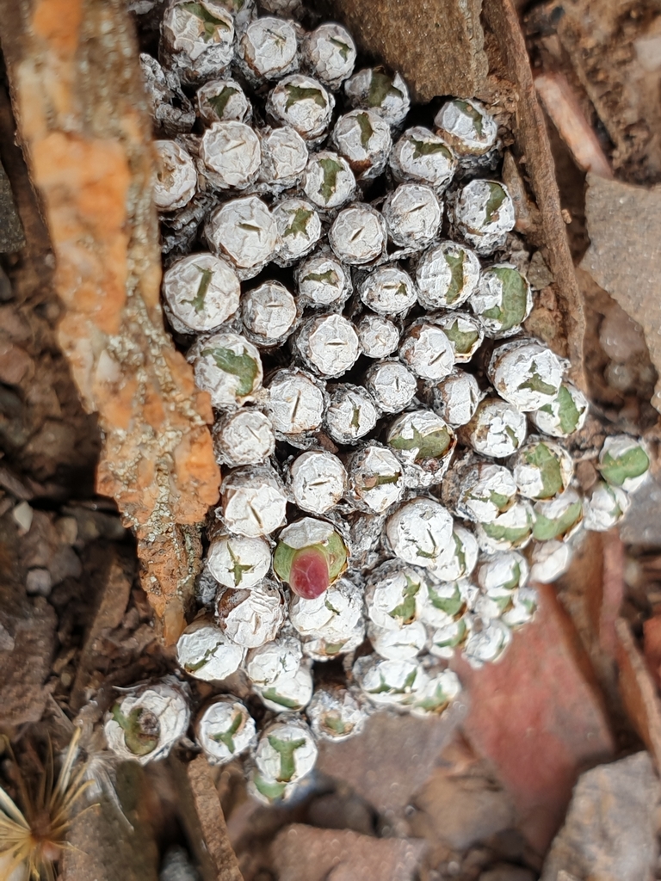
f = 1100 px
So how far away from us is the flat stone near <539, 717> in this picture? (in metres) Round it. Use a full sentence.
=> The distance between the camera and the flat stone near <539, 717> comes out to 0.15 m.
